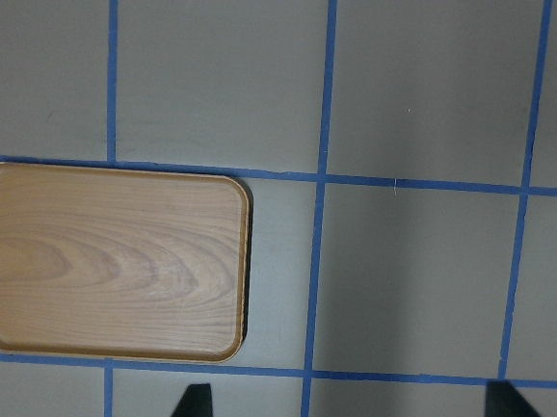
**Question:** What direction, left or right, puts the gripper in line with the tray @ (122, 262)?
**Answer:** left

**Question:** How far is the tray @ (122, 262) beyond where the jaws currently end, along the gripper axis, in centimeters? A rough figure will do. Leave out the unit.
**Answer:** 36

